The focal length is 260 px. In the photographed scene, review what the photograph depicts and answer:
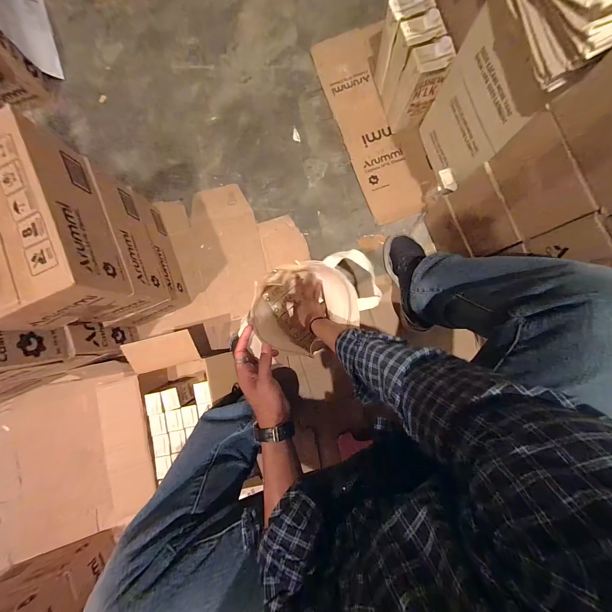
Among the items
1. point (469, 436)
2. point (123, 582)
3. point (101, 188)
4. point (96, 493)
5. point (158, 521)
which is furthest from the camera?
point (96, 493)

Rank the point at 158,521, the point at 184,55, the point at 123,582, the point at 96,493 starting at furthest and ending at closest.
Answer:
the point at 184,55
the point at 96,493
the point at 158,521
the point at 123,582

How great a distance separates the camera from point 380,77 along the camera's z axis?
0.716 metres

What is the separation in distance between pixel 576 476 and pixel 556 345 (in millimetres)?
185

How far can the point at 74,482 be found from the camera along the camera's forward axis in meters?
0.725

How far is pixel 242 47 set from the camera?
0.785 m

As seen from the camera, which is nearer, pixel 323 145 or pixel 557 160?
pixel 557 160

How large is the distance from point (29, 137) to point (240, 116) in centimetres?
53.5

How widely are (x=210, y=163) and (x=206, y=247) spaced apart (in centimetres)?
25.6

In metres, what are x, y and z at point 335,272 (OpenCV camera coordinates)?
(0.061, -0.071, 0.554)

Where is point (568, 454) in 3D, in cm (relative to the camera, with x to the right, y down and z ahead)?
(16.2, 9.2, 16.3)

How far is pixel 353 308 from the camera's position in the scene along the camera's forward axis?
1.846 ft

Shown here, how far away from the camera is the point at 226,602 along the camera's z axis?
0.462 m

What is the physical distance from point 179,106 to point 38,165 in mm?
536

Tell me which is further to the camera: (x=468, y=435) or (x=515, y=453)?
(x=468, y=435)

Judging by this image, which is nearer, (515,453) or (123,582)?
(515,453)

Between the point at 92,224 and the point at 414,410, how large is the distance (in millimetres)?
584

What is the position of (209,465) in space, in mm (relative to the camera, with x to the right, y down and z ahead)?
(-164, 270, 447)

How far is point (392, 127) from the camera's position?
73.1 centimetres

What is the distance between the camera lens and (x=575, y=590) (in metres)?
0.124

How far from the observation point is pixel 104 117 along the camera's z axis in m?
0.788

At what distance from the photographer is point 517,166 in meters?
0.434

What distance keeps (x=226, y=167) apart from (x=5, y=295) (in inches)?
23.16
